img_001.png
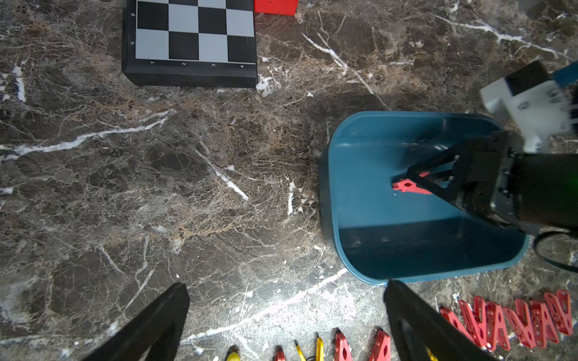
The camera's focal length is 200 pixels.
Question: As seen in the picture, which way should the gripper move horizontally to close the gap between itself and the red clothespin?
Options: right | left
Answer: right

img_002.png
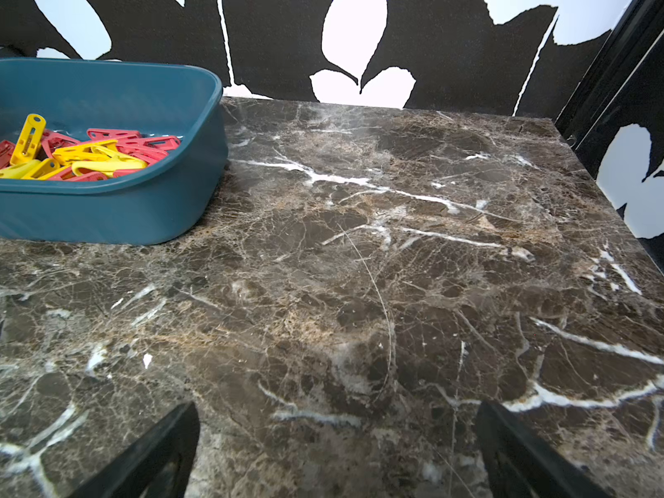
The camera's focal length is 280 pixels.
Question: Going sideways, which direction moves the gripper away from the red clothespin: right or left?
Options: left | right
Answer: right

